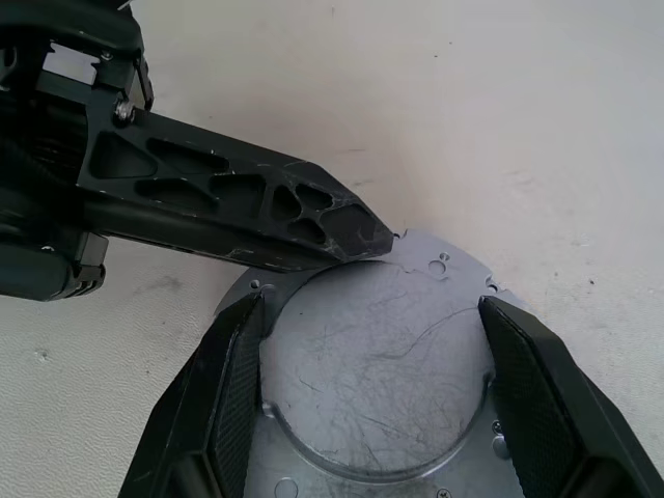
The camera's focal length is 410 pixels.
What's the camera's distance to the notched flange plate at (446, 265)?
11 centimeters.
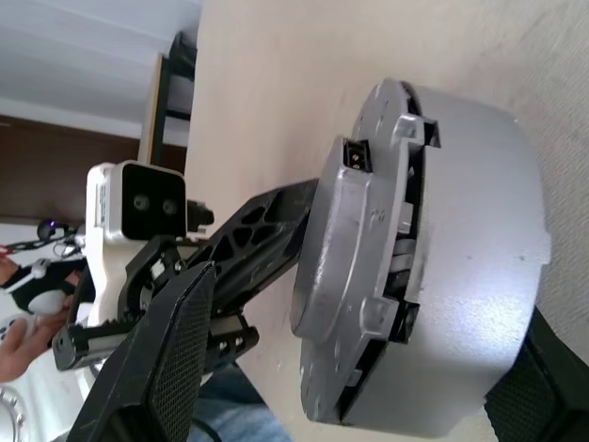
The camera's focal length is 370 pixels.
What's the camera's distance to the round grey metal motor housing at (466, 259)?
7 centimeters.
